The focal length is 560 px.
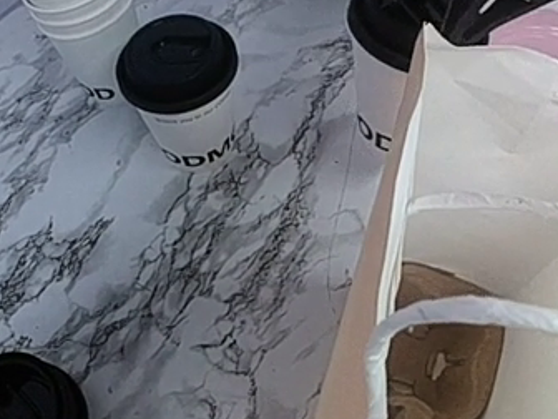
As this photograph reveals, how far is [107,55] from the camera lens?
17.49 inches

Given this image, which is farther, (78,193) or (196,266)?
(78,193)

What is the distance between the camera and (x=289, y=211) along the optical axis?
1.493ft

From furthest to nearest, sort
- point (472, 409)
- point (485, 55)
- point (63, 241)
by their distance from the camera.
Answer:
1. point (63, 241)
2. point (472, 409)
3. point (485, 55)

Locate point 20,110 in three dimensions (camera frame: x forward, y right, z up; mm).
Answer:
(520, -260, 101)

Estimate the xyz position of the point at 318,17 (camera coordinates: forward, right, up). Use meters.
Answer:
(0.557, 0.042, 0.198)

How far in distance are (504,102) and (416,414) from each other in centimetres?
21.4

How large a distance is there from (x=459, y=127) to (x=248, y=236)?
256 millimetres

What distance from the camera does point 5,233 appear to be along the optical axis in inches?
17.97

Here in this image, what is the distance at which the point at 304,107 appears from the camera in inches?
19.82

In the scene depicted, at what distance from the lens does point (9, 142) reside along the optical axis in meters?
0.50

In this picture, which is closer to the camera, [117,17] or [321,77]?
[117,17]

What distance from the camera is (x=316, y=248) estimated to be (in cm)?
44.0

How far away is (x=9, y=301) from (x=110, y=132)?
18.0cm

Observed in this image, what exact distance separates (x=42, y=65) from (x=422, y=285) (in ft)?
1.44

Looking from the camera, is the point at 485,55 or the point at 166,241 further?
the point at 166,241

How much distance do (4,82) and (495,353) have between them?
0.53 metres

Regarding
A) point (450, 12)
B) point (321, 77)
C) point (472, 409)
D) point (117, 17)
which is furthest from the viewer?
point (321, 77)

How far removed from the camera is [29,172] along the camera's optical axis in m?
0.48

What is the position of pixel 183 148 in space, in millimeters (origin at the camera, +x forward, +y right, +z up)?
(433, -75, 48)

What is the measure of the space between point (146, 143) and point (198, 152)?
7.5cm

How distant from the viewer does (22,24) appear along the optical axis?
58.0 cm

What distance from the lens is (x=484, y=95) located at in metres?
0.20
